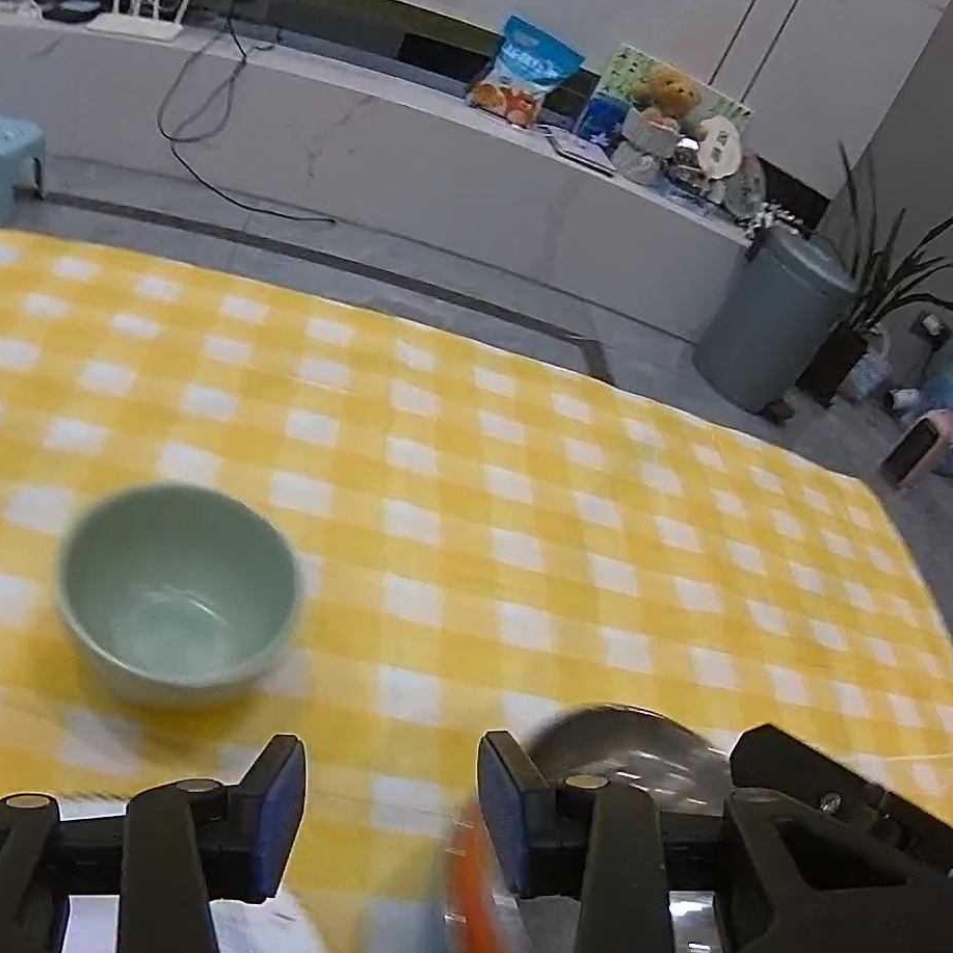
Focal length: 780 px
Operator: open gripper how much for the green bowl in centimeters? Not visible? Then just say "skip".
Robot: Around 9.0 centimeters, I'd say.
